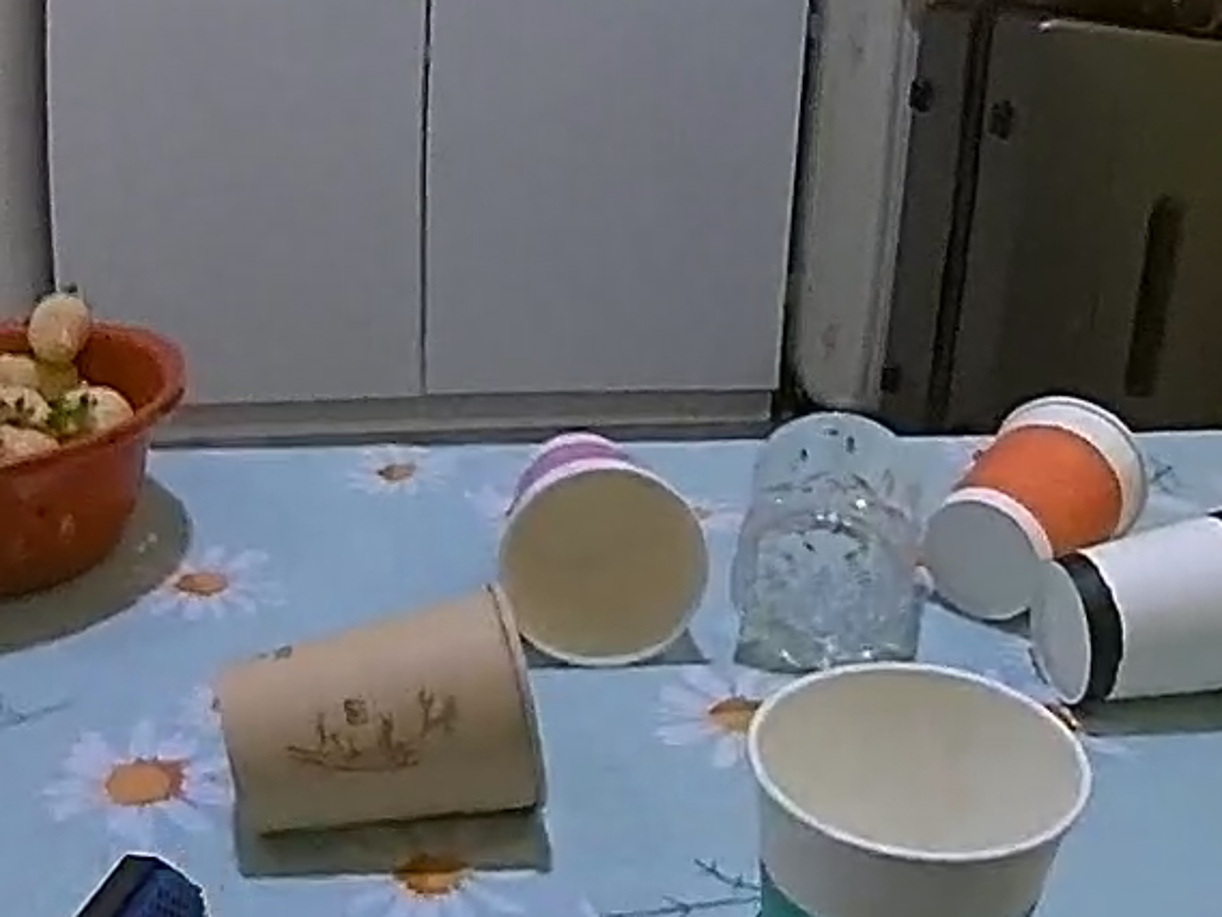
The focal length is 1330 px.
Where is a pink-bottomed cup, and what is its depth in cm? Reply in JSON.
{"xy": [607, 547], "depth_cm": 46.9}
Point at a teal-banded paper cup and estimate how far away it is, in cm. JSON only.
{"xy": [908, 881], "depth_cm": 25.5}
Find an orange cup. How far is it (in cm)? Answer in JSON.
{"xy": [1033, 504], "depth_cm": 52.0}
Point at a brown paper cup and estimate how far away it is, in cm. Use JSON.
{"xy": [381, 741], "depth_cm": 35.2}
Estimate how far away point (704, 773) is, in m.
0.42
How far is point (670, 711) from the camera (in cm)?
45.7
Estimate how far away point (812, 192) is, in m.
1.80
